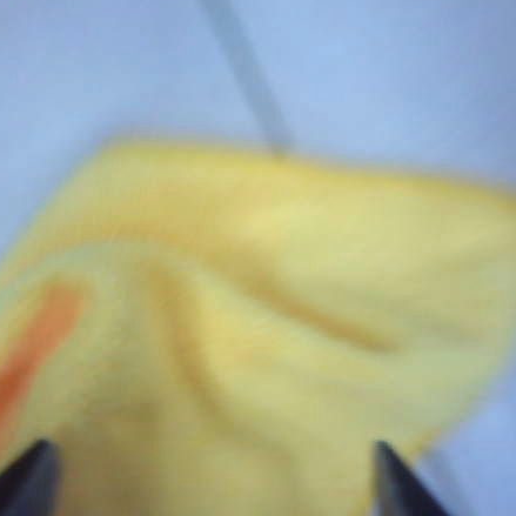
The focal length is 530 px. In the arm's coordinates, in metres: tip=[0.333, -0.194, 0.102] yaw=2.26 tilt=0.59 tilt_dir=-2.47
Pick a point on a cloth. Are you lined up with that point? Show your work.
Cloth: at (212, 321)
Spot straight below the gripper: (229, 377)
Offset right in the image ≈ -0.006 m
Offset up in the image ≈ 0.016 m
Image right, in the arm's axes = (cos(yaw), sin(yaw)) = (cos(2.26), sin(2.26)) = (-0.636, 0.772)
Image up, in the arm's axes = (-sin(yaw), cos(yaw)) = (-0.772, -0.636)
Move = offset right × image right + offset up × image up = -0.006 × (-0.636, 0.772) + 0.016 × (-0.772, -0.636) = (-0.009, -0.015) m
Target = tip + move = (0.333, -0.194) + (-0.009, -0.015) = (0.324, -0.209) m
Length of the move = √((-0.009)² + (-0.015)²) = 0.017 m
Lined up (within 0.02 m)? 0.017 < 0.02, so yes
